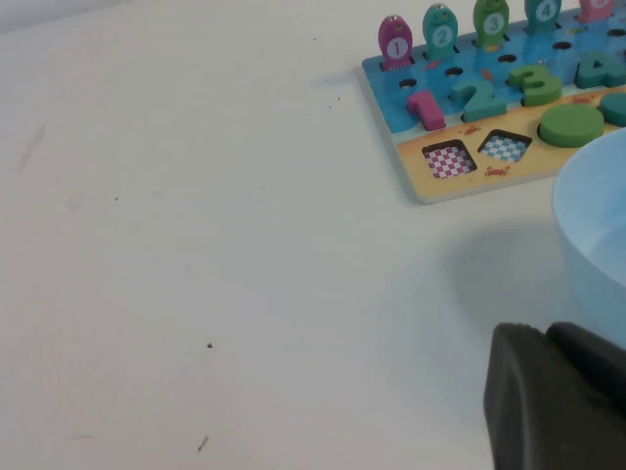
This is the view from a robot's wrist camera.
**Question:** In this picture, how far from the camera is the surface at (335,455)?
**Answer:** 23.4 centimetres

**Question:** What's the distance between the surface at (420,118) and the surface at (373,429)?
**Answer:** 22.0 centimetres

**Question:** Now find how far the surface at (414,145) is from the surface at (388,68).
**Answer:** 10.7 centimetres

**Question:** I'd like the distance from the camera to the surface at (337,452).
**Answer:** 23.5 centimetres

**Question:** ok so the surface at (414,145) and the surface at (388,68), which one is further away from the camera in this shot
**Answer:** The surface at (388,68)

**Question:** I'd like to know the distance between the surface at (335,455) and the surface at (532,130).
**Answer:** 22.9 centimetres

